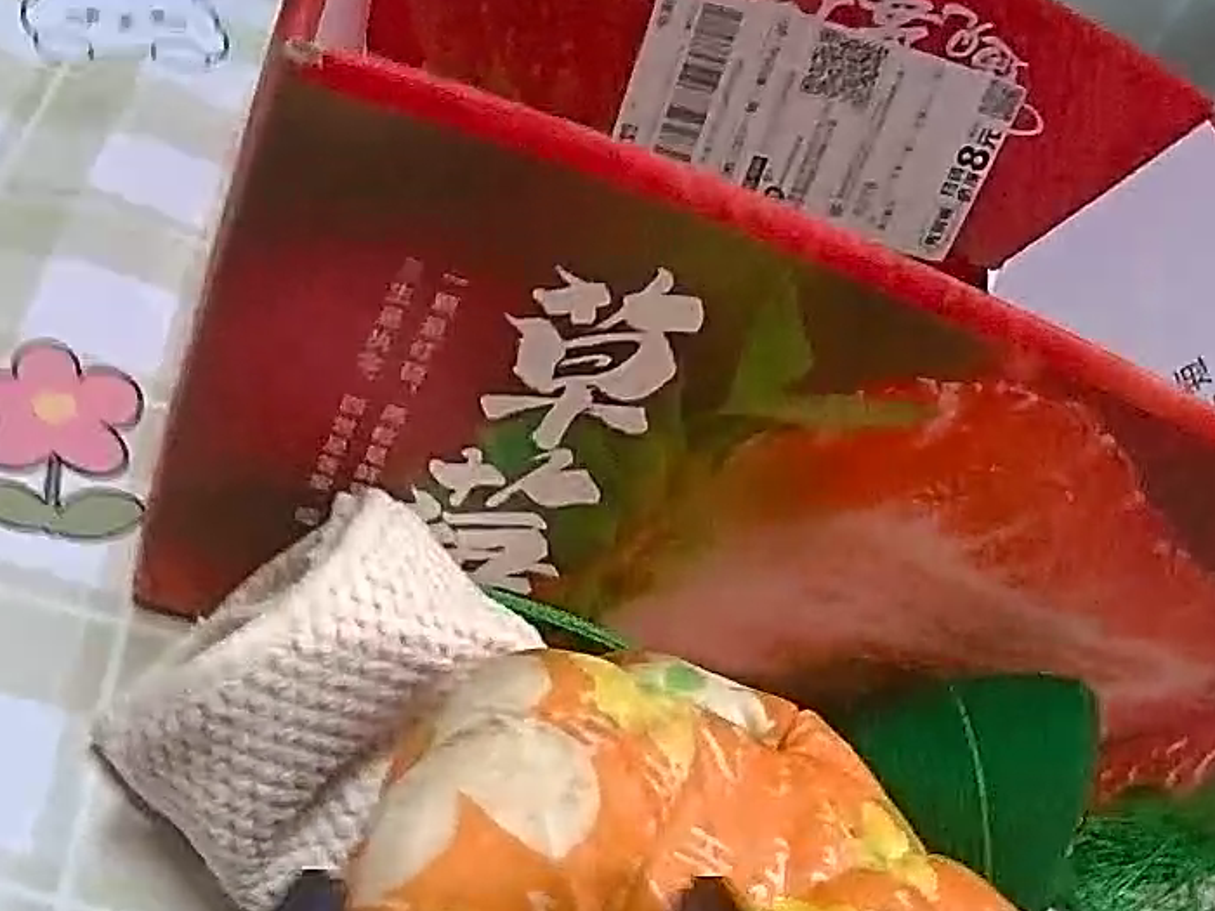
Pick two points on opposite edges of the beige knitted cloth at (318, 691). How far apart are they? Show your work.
Physical size ≈ 6.5 cm
Endpoints: (175, 830), (455, 561)
Size in pixels = sqrt((455 - 175)^2 + (830 - 561)^2) = 388 px
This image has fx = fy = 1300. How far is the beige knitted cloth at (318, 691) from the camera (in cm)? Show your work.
Depth = focal length * physical size / size in pixels = 1300 * 6.5 / 388 = 21.8 cm
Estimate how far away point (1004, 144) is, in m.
0.402
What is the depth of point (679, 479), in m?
0.223
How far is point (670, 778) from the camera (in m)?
0.165
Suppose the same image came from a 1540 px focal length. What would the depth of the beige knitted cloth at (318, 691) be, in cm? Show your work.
Depth = focal length * physical size / size in pixels = 1540 * 6.5 / 388 = 25.8 cm
